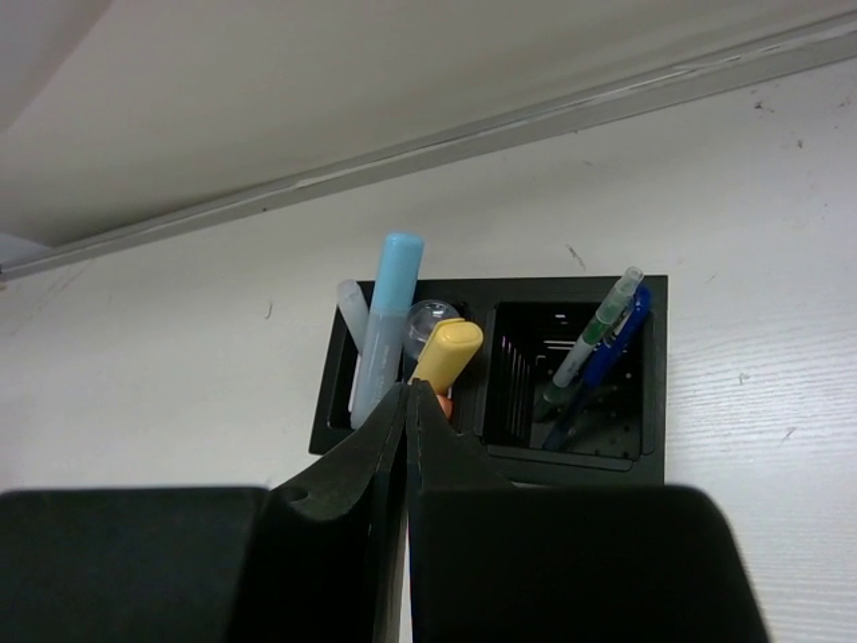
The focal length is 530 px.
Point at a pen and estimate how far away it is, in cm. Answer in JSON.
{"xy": [403, 248], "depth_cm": 28.0}
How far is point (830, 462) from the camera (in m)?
0.310
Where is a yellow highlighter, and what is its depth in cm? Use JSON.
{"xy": [453, 342], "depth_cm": 23.9}
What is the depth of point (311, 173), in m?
0.565
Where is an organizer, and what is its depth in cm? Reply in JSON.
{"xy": [530, 320], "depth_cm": 30.0}
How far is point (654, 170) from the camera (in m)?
0.413
